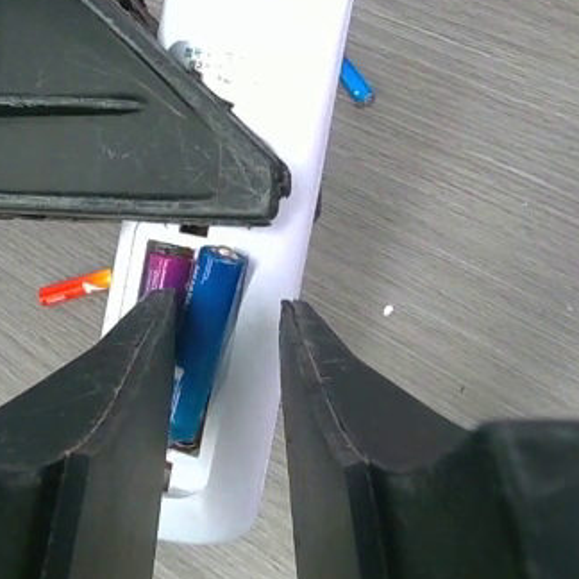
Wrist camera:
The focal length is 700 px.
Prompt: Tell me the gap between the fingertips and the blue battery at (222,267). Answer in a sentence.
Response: The gap from the gripper tips to the blue battery at (222,267) is around 10mm.

